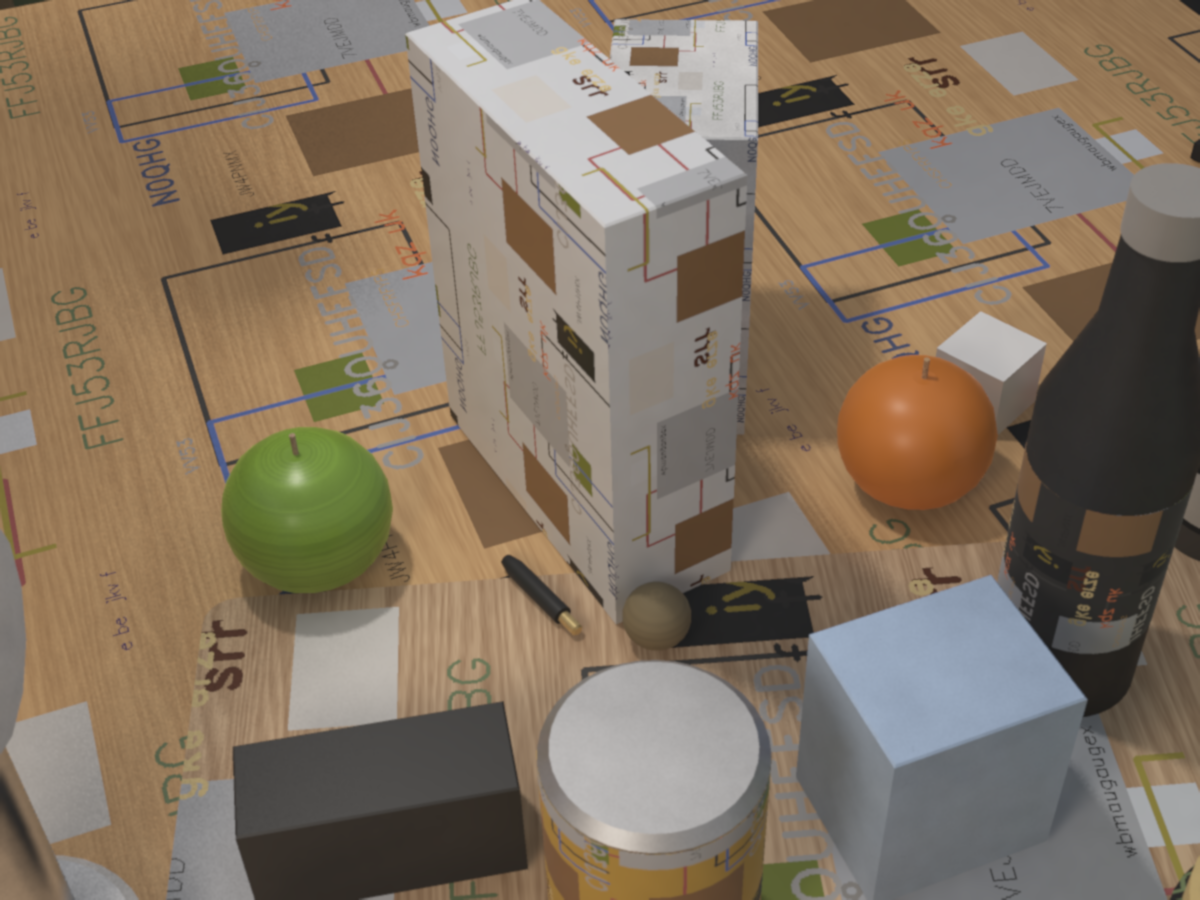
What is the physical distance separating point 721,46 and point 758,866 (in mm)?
363

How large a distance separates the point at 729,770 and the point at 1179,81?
0.665 metres

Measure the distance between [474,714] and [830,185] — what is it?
447 millimetres

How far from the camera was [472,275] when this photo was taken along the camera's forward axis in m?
0.689

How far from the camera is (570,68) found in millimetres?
628

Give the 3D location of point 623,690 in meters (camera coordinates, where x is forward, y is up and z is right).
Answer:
(0.531, -0.078, 0.008)

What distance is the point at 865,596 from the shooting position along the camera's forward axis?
70.3 centimetres

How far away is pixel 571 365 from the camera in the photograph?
2.059ft

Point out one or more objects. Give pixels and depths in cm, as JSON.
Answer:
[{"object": "bottle", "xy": [1114, 449], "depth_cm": 55.8}]

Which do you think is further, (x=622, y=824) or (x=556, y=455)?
(x=556, y=455)

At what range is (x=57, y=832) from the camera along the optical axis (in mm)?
627

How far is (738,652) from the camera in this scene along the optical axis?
0.682m

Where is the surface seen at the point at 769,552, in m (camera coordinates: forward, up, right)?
(0.724, -0.045, 0.075)

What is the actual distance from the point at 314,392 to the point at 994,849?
1.293 feet

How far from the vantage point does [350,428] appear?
0.790m

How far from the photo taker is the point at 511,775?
1.895ft

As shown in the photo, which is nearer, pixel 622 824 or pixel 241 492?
pixel 622 824
